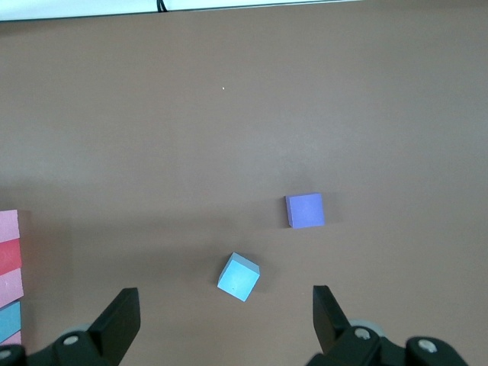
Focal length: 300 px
**Question:** If I put my fingers on the right side of the pink block at pixel column 12, row 286, from the camera's view, are they between the pink block at pixel column 12, row 286 and the stray light blue cube at pixel column 239, row 276?
**Answer:** yes

**Question:** Suppose the lens faces south horizontally: is the pink block at pixel column 12, row 286 more to the west or east of the image centre?
**Answer:** east

